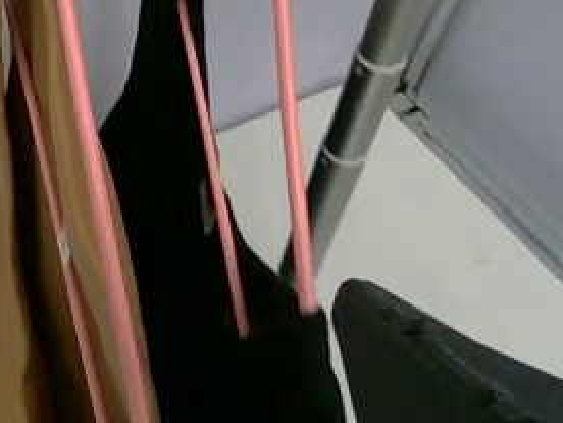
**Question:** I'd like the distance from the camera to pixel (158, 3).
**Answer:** Approximately 35.5 cm

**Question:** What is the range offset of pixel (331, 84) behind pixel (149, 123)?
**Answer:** Approximately 40.9 cm

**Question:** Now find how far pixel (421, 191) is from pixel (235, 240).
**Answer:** Approximately 47.7 cm

